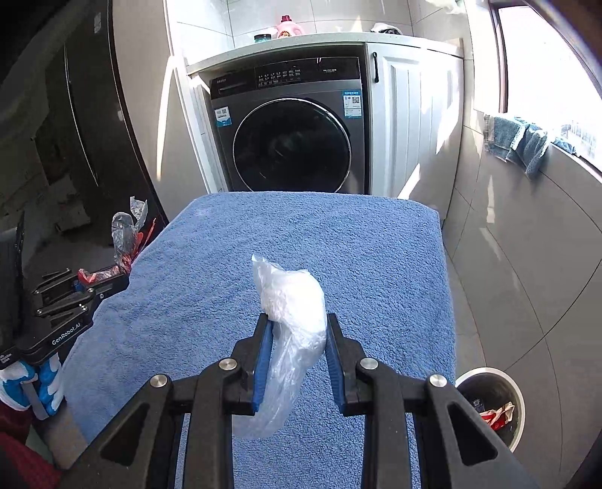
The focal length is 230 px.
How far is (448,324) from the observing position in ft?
0.776

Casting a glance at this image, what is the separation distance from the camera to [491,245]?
1.927 ft

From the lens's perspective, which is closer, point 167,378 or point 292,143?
point 167,378

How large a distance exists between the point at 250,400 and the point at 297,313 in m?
0.052

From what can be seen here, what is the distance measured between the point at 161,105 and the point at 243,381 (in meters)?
1.056

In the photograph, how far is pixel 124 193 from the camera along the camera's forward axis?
1057 mm

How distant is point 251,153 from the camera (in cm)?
85.6

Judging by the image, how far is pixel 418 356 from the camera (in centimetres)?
21.5

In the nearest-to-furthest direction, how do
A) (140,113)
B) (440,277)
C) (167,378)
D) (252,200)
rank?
1. (167,378)
2. (440,277)
3. (252,200)
4. (140,113)

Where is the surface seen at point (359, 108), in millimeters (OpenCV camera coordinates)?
(228, -563, 689)

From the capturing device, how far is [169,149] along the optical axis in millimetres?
814

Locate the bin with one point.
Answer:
(493,404)

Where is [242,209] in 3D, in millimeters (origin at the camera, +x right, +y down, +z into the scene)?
(-122, -118, 500)

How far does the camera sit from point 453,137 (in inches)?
27.28

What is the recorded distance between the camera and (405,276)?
30.2 centimetres

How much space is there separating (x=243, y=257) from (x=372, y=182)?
76.0cm

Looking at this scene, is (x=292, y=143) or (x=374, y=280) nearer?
(x=374, y=280)

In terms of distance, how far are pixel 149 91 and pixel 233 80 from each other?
37.2cm
